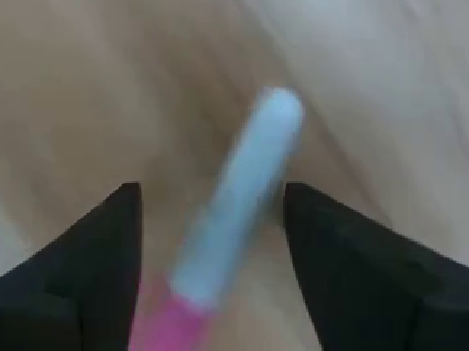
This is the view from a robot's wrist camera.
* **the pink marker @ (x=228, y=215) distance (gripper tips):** 0.2 inches
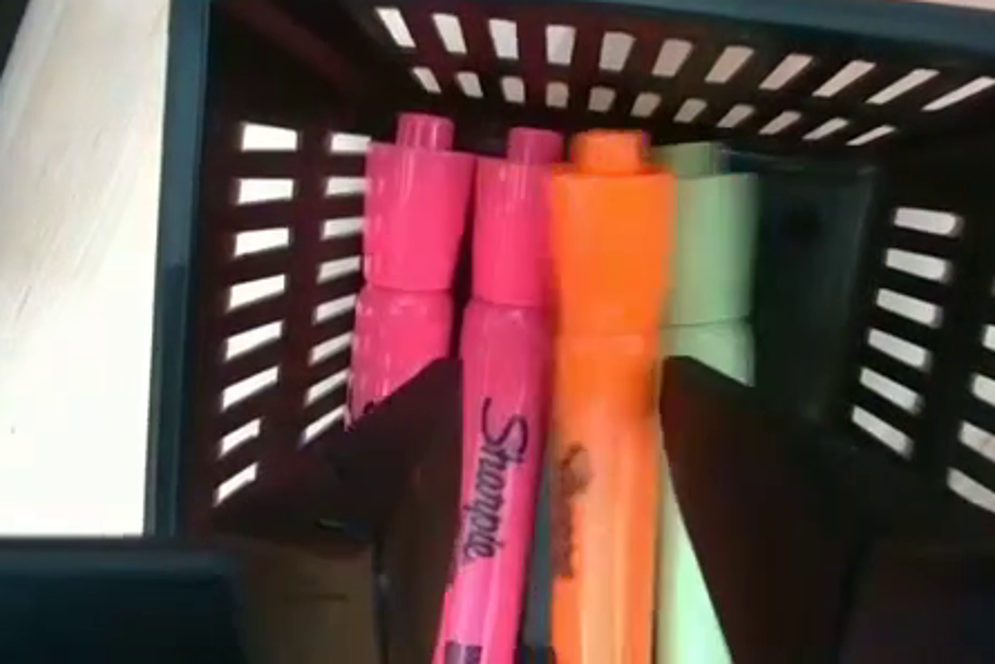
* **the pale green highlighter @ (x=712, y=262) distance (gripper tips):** 1.1 inches
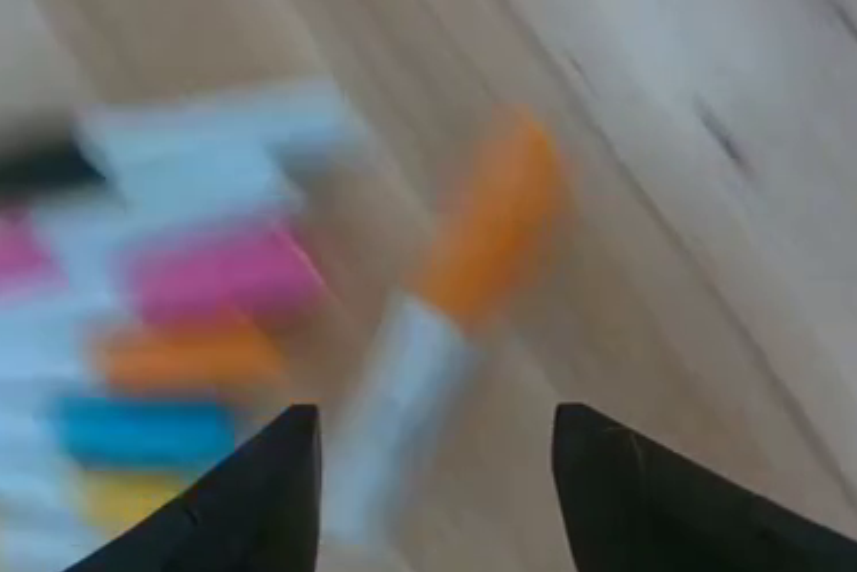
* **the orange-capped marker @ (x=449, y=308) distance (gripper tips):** 1.3 inches
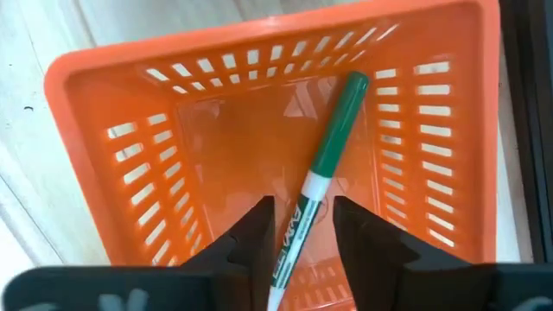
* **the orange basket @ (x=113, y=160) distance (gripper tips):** 2.6 inches
